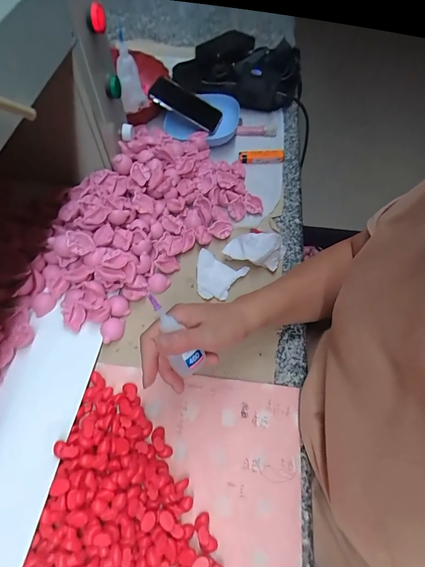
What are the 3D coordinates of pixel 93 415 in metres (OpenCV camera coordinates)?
(-0.128, 0.142, 0.335)

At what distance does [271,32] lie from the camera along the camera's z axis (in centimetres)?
78.8

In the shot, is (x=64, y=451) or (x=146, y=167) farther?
(x=146, y=167)

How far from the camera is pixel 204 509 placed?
315 mm

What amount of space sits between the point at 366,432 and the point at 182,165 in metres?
0.426

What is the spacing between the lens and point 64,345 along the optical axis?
0.391 m

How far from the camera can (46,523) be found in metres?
0.295

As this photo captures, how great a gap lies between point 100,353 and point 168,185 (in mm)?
263

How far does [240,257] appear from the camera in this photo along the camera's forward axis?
0.441m

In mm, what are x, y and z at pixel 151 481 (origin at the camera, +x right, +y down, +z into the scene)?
(-61, 198, 313)

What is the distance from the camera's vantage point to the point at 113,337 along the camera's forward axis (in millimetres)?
390

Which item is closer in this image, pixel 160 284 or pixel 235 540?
pixel 235 540

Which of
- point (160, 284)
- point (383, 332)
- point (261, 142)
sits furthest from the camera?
point (261, 142)

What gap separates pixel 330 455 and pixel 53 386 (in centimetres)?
31.1

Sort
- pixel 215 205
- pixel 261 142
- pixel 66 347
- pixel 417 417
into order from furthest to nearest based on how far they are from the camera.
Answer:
pixel 261 142
pixel 215 205
pixel 66 347
pixel 417 417

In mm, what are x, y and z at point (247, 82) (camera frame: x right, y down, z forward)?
(65, -373, 580)

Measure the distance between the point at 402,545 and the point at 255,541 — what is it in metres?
0.163

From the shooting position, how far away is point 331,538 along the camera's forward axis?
1.082 feet

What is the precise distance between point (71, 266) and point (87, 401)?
173mm

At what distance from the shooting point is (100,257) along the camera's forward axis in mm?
402

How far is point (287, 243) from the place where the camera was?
1.572 ft

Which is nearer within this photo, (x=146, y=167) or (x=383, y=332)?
(x=383, y=332)

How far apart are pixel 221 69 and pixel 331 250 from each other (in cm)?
50.9
